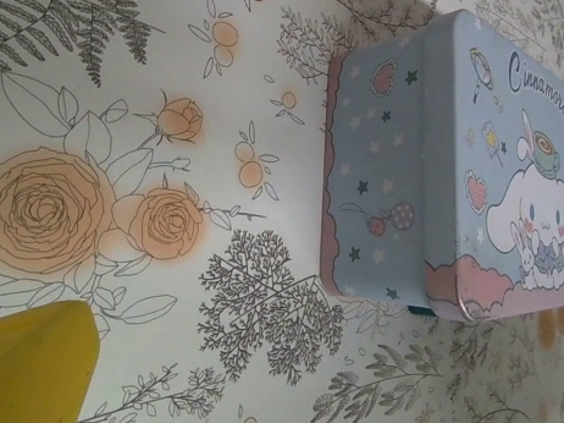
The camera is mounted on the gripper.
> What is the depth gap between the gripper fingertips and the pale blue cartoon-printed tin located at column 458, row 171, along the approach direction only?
~9.2 cm
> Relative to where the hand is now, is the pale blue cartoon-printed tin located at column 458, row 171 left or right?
Right
